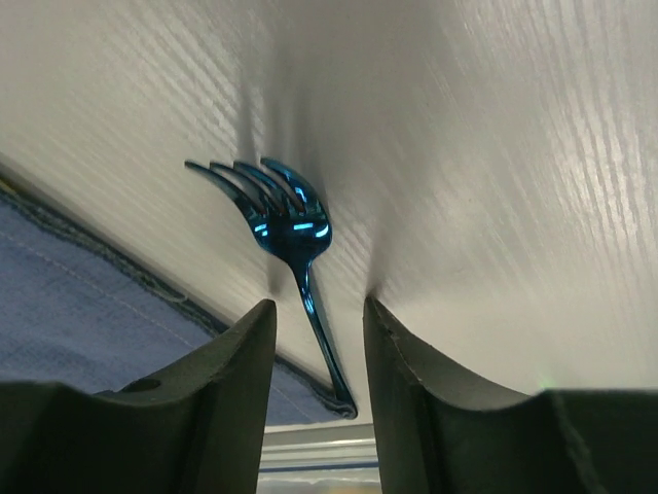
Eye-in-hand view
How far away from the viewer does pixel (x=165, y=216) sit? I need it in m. Around 0.118m.
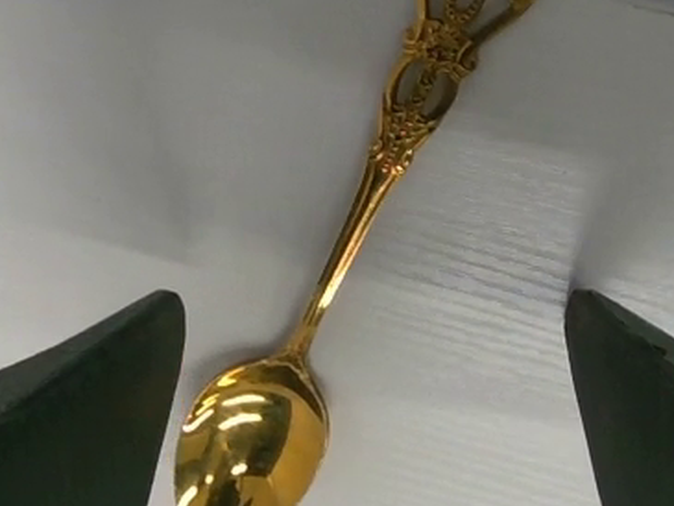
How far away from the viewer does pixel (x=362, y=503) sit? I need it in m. Around 0.197m.
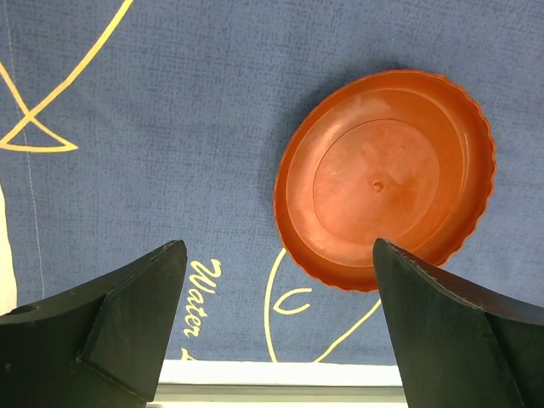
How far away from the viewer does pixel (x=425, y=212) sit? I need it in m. Around 0.279m.
